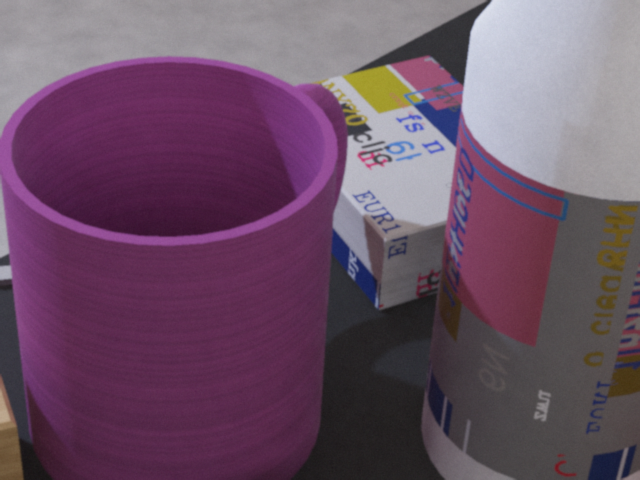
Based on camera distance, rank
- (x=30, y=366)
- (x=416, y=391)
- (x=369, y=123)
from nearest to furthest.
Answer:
(x=30, y=366), (x=416, y=391), (x=369, y=123)

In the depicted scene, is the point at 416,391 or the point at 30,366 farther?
the point at 416,391

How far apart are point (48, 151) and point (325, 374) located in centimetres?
10.6

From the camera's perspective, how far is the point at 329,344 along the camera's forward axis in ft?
1.375

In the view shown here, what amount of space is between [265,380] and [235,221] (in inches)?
2.65

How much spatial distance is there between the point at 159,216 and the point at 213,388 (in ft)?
0.256

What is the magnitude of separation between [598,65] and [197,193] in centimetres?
14.0

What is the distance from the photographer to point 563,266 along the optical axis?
315 millimetres

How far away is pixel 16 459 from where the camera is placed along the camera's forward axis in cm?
34.4

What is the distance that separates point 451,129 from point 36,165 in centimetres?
15.8

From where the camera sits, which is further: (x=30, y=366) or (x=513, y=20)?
(x=30, y=366)

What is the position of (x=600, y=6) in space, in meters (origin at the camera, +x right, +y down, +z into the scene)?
(0.058, -0.048, 0.290)

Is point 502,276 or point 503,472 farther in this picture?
point 503,472

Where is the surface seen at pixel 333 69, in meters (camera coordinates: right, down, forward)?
(0.017, -0.216, 1.768)

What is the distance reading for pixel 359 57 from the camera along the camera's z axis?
1.795 meters

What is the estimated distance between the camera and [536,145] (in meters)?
0.302

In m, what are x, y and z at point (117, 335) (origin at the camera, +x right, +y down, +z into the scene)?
(-0.047, 0.022, 0.324)

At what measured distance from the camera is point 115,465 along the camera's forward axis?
35.1 cm

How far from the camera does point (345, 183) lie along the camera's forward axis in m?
0.436

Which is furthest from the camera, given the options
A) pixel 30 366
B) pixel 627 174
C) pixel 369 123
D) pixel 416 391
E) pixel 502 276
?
pixel 369 123

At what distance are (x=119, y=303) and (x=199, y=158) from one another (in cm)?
7.9

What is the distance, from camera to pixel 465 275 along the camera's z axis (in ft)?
1.111

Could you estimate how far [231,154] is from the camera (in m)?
0.383
